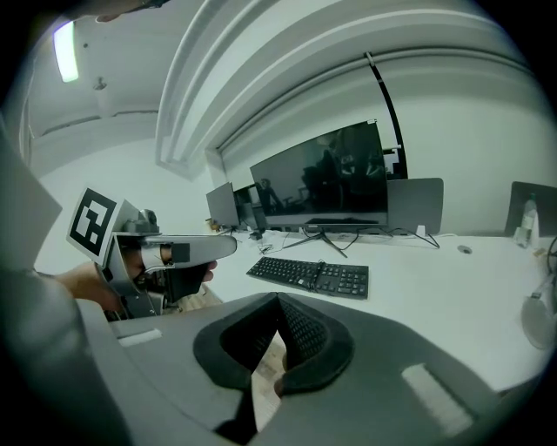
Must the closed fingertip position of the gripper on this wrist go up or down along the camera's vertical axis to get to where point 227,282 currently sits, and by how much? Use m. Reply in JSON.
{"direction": "down", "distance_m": 0.187}

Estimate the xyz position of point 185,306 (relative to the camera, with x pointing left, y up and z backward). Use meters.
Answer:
(1.265, -1.090, -1.430)

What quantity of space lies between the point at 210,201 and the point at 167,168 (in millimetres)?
1242

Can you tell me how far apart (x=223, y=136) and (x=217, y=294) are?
152.9cm

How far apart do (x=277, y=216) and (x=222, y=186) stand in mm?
677

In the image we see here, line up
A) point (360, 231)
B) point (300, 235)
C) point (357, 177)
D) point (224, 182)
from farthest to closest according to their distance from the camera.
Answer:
1. point (224, 182)
2. point (300, 235)
3. point (360, 231)
4. point (357, 177)

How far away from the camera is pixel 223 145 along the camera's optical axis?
1.396m

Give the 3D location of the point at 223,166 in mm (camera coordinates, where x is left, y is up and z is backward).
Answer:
(714, 783, -1561)

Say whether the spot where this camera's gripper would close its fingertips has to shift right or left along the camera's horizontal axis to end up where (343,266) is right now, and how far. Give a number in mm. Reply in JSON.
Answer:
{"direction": "right", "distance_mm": 223}

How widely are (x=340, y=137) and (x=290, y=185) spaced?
28.7cm

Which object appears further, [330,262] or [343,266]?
[330,262]

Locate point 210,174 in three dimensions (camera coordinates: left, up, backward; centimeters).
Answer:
(83.9, 64.6, -146.4)

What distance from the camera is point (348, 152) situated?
14.96 inches

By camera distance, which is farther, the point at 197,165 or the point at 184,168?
the point at 184,168

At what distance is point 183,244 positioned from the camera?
0.376 feet

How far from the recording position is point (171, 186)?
1.698 m

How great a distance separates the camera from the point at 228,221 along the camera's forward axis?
117.5 centimetres

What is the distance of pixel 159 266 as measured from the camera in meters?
0.104

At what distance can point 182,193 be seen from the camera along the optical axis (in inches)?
72.25

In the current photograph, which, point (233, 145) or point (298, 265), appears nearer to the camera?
point (298, 265)

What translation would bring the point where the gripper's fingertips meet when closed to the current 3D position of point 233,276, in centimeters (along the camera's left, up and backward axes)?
(19.3, -17.2, -45.2)

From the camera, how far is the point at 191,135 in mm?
1245

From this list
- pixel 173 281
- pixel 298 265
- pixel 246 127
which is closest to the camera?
pixel 173 281

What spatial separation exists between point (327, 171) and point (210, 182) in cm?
154.8

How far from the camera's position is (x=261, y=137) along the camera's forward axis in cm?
107.2

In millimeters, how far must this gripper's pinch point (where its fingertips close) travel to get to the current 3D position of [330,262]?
441

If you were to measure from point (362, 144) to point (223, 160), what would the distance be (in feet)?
5.480
